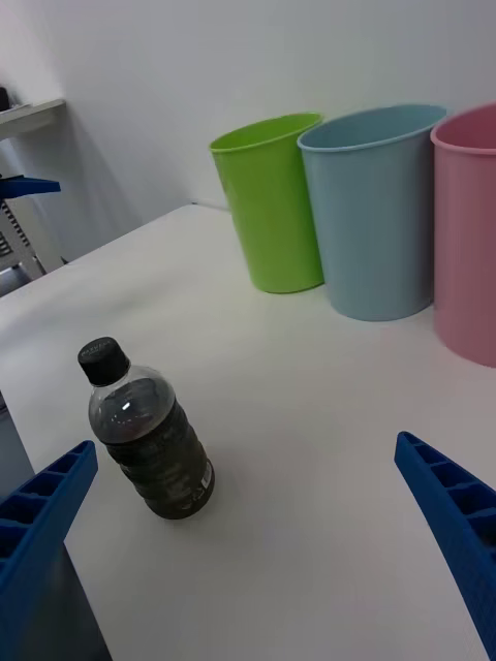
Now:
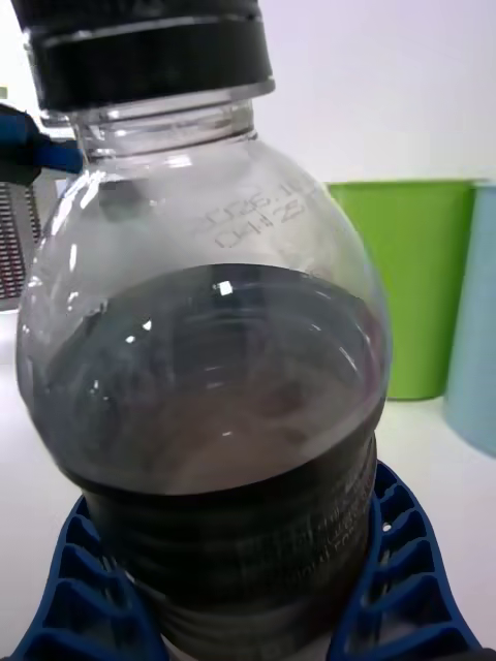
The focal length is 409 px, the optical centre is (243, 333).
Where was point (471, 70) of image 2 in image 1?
[308, 4]
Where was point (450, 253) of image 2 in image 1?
[300, 186]
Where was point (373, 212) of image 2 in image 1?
[240, 170]
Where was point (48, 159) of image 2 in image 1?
[4, 192]
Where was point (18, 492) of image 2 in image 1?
[68, 408]
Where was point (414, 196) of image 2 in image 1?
[263, 154]
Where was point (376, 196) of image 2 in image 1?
[239, 159]
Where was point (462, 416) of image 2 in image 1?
[331, 296]
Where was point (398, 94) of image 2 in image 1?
[262, 27]
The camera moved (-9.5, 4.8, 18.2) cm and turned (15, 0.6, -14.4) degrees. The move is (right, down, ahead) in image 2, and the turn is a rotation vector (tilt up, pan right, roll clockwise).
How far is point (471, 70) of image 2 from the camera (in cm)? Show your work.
In image 1: (308, 4)
Lens distortion: too large to triangulate
Depth: about 48.0 cm
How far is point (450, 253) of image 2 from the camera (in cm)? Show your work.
In image 1: (300, 186)
Lens distortion: small
Without the rotation = (300, 186) rotated by (-15, -0.6, 14.4) degrees = (313, 315)
Parallax in x = 313 - 450 = -137 px
Pixels from centre = 313 - 243 = 70 px
Depth = (focal length * move right - pixels from centre * move ahead) / parallax = (409 * (-9.5) - 70 * 18.2) / (-137) = (-3885.5 - 1274) / (-137) = -5159.5 / (-137) = 37.7 cm
